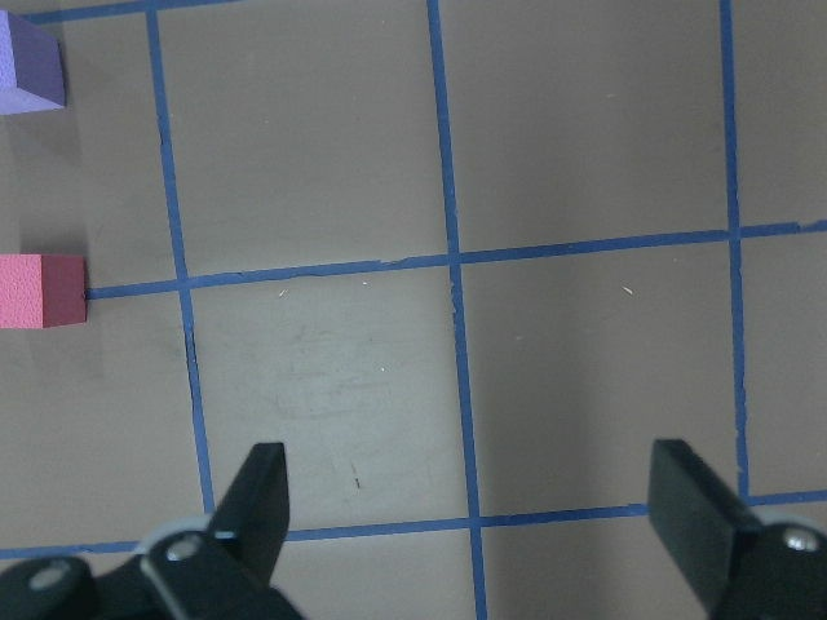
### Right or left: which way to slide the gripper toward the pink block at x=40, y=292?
left

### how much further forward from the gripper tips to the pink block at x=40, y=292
31.2 cm

